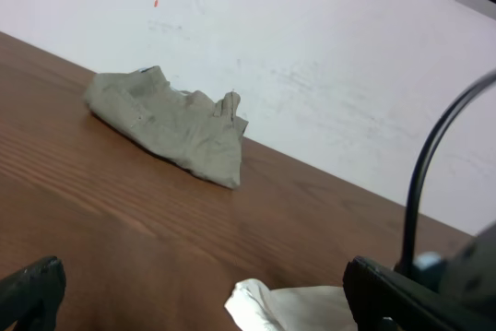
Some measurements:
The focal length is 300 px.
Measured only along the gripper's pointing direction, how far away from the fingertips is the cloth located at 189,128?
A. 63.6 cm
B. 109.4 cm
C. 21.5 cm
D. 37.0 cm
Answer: D.
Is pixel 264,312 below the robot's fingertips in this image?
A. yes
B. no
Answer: A.
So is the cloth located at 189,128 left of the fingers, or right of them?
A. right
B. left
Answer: B.
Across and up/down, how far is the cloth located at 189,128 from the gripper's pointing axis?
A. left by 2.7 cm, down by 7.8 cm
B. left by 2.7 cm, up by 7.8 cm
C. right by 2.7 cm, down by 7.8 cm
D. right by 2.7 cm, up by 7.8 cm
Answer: A.
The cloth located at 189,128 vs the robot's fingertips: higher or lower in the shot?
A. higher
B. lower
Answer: A.
